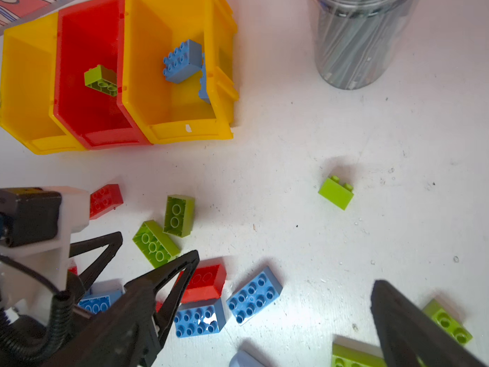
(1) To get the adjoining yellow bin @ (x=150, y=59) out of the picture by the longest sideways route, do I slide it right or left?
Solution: Right
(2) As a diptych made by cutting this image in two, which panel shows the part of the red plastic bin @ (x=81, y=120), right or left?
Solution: Left
